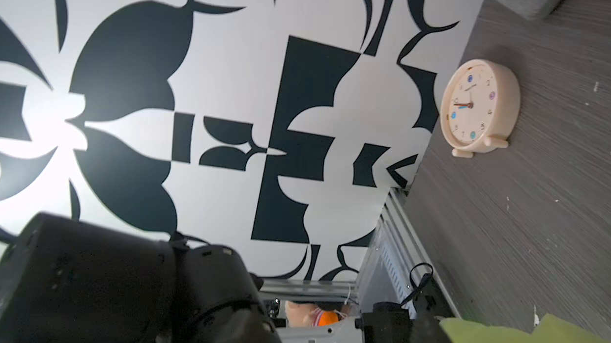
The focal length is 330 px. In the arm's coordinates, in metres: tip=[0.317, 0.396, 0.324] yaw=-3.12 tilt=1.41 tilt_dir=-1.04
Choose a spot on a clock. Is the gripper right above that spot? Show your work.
Clock: at (483, 90)
Going straight down, the gripper lands at: (345, 327)
Gap right in the picture ≈ -0.169 m, after correcting for the viewing angle (in raw pixels, the point is right of the landing spot)
Gap up in the picture ≈ 0.294 m
Picture right, in the arm's axes = (cos(yaw), sin(yaw)) = (cos(-3.12), sin(-3.12)) = (-1.000, -0.022)
Picture up, in the arm's axes = (-sin(yaw), cos(yaw)) = (0.022, -1.000)
Move = gap right × picture right + gap up × picture up = -0.169 × (-1.000, -0.022) + 0.294 × (0.022, -1.000) = (0.175, -0.290) m
Goal = tip + move = (0.317, 0.396) + (0.175, -0.290) = (0.492, 0.106) m
Distance to move = √(0.175² + (-0.290)²) = 0.339 m
Lined up (within 0.02 m)? 0.339 ≥ 0.02, so no
